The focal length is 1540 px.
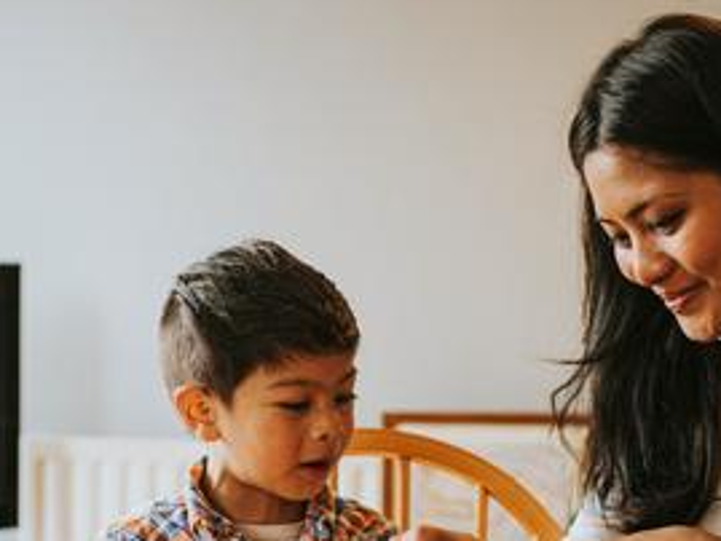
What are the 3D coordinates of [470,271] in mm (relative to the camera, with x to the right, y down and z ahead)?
(217, 4, 3086)

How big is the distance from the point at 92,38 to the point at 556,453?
123 centimetres

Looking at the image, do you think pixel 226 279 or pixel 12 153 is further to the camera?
pixel 12 153

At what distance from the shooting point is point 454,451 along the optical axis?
5.94 feet

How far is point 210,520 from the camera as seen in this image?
1.59 meters

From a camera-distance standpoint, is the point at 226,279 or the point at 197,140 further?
the point at 197,140

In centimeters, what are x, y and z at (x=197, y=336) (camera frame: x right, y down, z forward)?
(-18, 7, 169)

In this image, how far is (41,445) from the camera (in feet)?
9.61

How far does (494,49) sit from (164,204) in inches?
28.5

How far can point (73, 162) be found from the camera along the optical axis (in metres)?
3.09

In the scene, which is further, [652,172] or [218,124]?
[218,124]

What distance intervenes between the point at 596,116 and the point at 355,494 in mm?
1583

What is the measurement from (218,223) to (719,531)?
1708 mm

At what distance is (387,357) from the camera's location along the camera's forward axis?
3.07 meters

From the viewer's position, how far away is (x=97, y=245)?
121 inches

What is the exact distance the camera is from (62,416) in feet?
10.1

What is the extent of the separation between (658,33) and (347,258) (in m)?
1.63

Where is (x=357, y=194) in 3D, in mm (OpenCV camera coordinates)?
(-6, -152, 3095)

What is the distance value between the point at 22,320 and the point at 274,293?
1544 millimetres

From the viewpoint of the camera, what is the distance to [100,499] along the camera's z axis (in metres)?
2.90

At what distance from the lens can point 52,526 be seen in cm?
292
